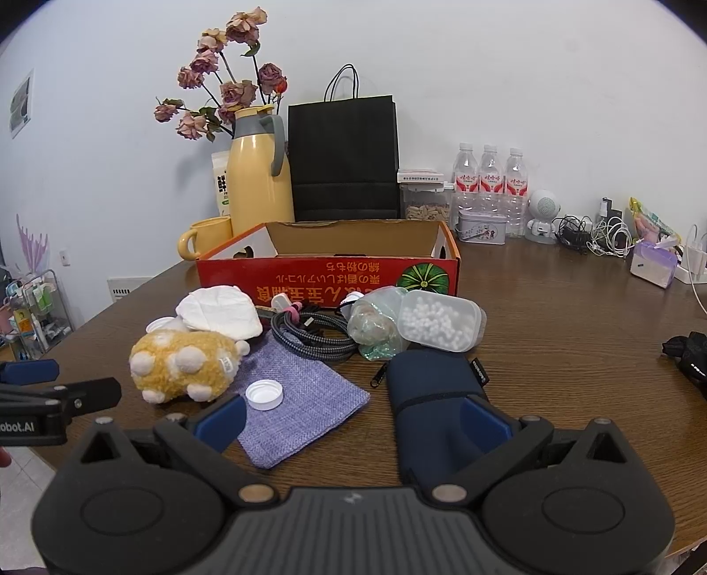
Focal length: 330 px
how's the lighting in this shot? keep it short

Bright and fairly even

Need the closer of the surface at column 115, row 223 and the dark blue soft case at column 435, row 398 to the camera. Reply in plain English.

The nearer to the camera, of the surface at column 115, row 223 and the dark blue soft case at column 435, row 398, is the dark blue soft case at column 435, row 398.

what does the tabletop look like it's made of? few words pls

Dark brown wood or wood-look laminate

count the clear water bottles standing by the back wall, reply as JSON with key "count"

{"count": 3}

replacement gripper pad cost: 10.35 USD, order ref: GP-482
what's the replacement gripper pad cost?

The replacement gripper pad costs 10.35 USD.

Which of the small lavender tin at column 481, row 227 and the spot at column 305, row 398 is at the front, depth-wise? Reply in plain English.

When the small lavender tin at column 481, row 227 and the spot at column 305, row 398 are compared by distance to the camera, the closer is the spot at column 305, row 398.

